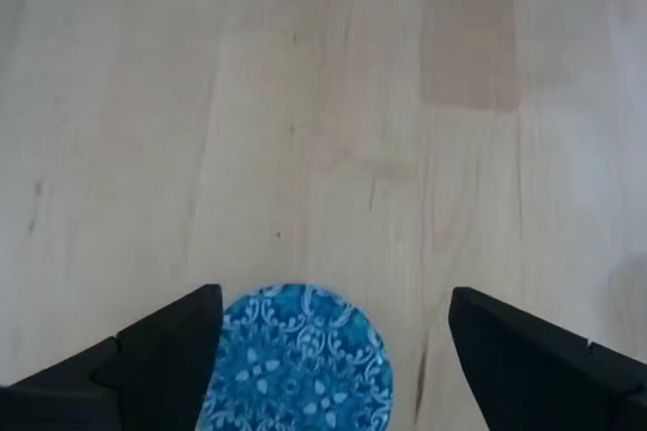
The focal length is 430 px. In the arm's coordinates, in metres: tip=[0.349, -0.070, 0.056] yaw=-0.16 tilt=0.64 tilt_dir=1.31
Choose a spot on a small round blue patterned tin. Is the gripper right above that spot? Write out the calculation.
Small round blue patterned tin: pixel (298, 403)
Spot straight below the gripper: (321, 314)
Gap right in the picture: about -0.007 m
Gap up in the picture: about -0.026 m
Picture right, in the arm's axes = (cos(yaw), sin(yaw)) = (cos(-0.16), sin(-0.16)) = (0.987, -0.159)
Picture up, in the arm's axes = (-sin(yaw), cos(yaw)) = (0.159, 0.987)
Move = gap right * picture right + gap up * picture up = -0.007 * (0.987, -0.159) + (-0.026) * (0.159, 0.987) = (-0.011, -0.025) m
Target = tip + move = (0.349, -0.070) + (-0.011, -0.025) = (0.338, -0.095) m
Distance to move = sqrt((-0.011)^2 + (-0.025)^2) = 0.027 m
Lined up (within 0.02 m)? 0.027 >= 0.02, so no
